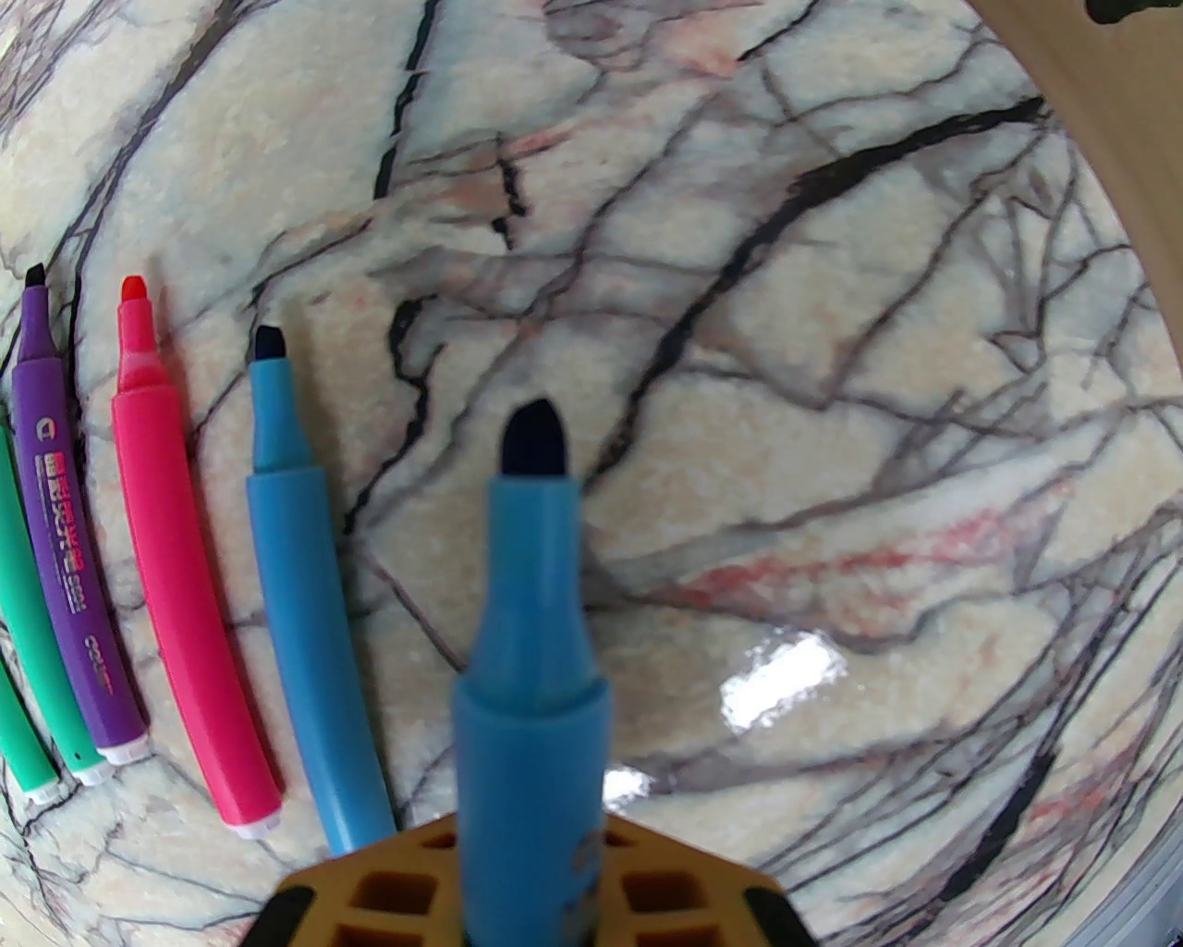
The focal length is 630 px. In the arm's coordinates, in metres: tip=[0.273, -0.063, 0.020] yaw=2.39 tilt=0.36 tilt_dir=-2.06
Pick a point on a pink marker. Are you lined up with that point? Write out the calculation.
Pink marker: at (185, 600)
Spot straight below the gripper: (555, 725)
Error right in the picture ≈ -0.071 m
Error up in the picture ≈ 0.023 m
Picture right, in the arm's axes = (cos(yaw), sin(yaw)) = (cos(2.39), sin(2.39)) = (-0.731, 0.683)
Picture up, in the arm's axes = (-sin(yaw), cos(yaw)) = (-0.683, -0.731)
Move = error right × picture right + error up × picture up = -0.071 × (-0.731, 0.683) + 0.023 × (-0.683, -0.731) = (0.036, -0.065) m
Goal = tip + move = (0.273, -0.063) + (0.036, -0.065) = (0.309, -0.128) m
Distance to move = √(0.036² + (-0.065)²) = 0.074 m
Lined up (within 0.02 m)? 0.074 ≥ 0.02, so no
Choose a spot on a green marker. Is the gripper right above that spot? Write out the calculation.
Green marker: at (39, 647)
Spot straight below the gripper: (555, 725)
Error right in the picture ≈ -0.128 m
Error up in the picture ≈ 0.004 m
Picture right, in the arm's axes = (cos(yaw), sin(yaw)) = (cos(2.39), sin(2.39)) = (-0.731, 0.683)
Picture up, in the arm's axes = (-sin(yaw), cos(yaw)) = (-0.683, -0.731)
Move = error right × picture right + error up × picture up = -0.128 × (-0.731, 0.683) + 0.004 × (-0.683, -0.731) = (0.091, -0.090) m
Goal = tip + move = (0.273, -0.063) + (0.091, -0.090) = (0.364, -0.153) m
Distance to move = √(0.091² + (-0.090)²) = 0.128 m
Lined up (within 0.02 m)? 0.128 ≥ 0.02, so no
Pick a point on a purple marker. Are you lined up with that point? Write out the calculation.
Purple marker: at (70, 572)
Spot straight below the gripper: (555, 725)
Error right in the picture ≈ -0.107 m
Error up in the picture ≈ 0.026 m
Picture right, in the arm's axes = (cos(yaw), sin(yaw)) = (cos(2.39), sin(2.39)) = (-0.731, 0.683)
Picture up, in the arm's axes = (-sin(yaw), cos(yaw)) = (-0.683, -0.731)
Move = error right × picture right + error up × picture up = -0.107 × (-0.731, 0.683) + 0.026 × (-0.683, -0.731) = (0.060, -0.092) m
Goal = tip + move = (0.273, -0.063) + (0.060, -0.092) = (0.333, -0.155) m
Distance to move = √(0.060² + (-0.092)²) = 0.110 m
Lined up (within 0.02 m)? 0.110 ≥ 0.02, so no
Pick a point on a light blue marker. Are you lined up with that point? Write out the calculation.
Light blue marker: at (304, 628)
Spot straight below the gripper: (555, 725)
Error right in the picture ≈ -0.043 m
Error up in the picture ≈ 0.021 m
Picture right, in the arm's axes = (cos(yaw), sin(yaw)) = (cos(2.39), sin(2.39)) = (-0.731, 0.683)
Picture up, in the arm's axes = (-sin(yaw), cos(yaw)) = (-0.683, -0.731)
Move = error right × picture right + error up × picture up = -0.043 × (-0.731, 0.683) + 0.021 × (-0.683, -0.731) = (0.017, -0.045) m
Goal = tip + move = (0.273, -0.063) + (0.017, -0.045) = (0.290, -0.108) m
Distance to move = √(0.017² + (-0.045)²) = 0.048 m
Lined up (within 0.02 m)? 0.048 ≥ 0.02, so no
